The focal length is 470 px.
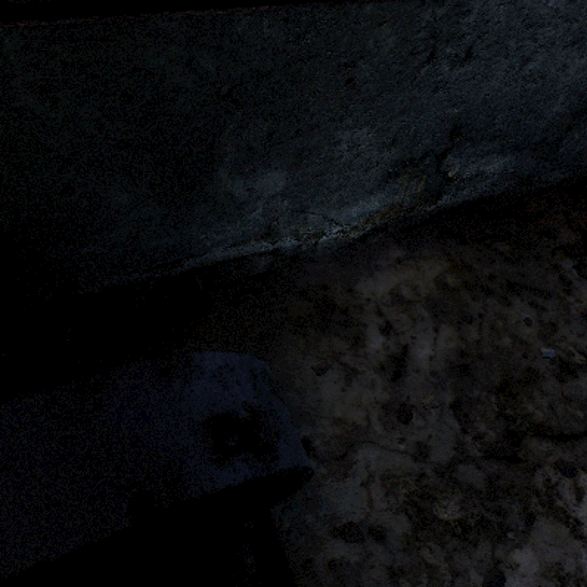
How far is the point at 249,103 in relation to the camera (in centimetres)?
315

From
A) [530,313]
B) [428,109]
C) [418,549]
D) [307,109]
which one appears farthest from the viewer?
[530,313]

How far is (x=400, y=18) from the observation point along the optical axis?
305cm

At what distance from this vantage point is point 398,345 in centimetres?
458

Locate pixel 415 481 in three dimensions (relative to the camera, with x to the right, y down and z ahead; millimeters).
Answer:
(1030, 1572, 3891)

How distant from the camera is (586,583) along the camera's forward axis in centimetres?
360

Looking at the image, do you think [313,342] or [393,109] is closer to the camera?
[393,109]

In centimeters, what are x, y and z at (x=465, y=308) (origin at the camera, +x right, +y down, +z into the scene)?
(184, 16, 492)

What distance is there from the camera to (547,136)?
4932 millimetres

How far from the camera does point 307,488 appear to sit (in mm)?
3774

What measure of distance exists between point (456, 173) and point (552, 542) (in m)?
3.48

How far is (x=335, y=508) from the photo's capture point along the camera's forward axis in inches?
146

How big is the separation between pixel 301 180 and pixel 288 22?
1348 millimetres

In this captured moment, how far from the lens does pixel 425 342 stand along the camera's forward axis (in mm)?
4638

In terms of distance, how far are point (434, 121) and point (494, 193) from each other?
1.94 metres

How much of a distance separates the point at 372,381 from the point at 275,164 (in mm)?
2123

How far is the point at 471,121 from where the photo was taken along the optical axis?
4.21 meters

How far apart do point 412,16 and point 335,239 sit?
2266 millimetres

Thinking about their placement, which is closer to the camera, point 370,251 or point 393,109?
point 393,109

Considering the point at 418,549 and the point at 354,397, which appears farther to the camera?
the point at 354,397

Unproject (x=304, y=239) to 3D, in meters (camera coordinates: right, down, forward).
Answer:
(0.13, -0.54, 4.70)

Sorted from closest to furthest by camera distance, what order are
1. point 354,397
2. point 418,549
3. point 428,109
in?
1. point 418,549
2. point 428,109
3. point 354,397

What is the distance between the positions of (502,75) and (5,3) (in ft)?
11.5
